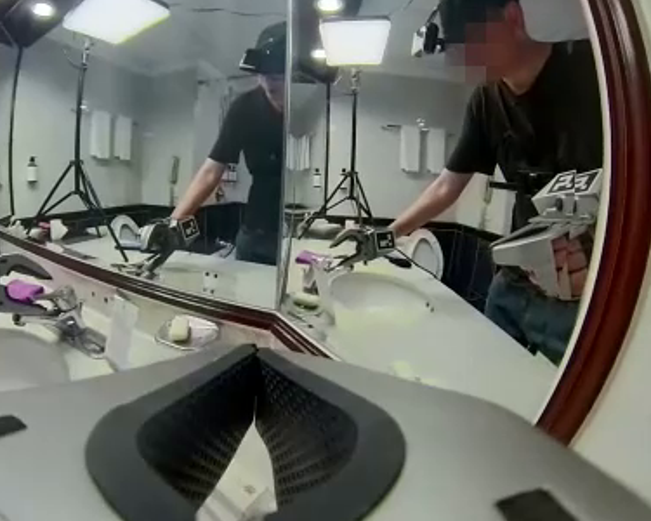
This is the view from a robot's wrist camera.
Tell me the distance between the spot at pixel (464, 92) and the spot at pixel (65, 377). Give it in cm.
277.7 cm
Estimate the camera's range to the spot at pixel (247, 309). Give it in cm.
43.3 cm
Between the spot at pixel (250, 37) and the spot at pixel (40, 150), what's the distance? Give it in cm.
163.8 cm
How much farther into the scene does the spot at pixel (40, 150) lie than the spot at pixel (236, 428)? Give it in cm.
80.4 cm
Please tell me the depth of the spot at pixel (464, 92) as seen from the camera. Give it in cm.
188.4 cm
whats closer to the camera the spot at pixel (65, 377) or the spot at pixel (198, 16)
the spot at pixel (65, 377)
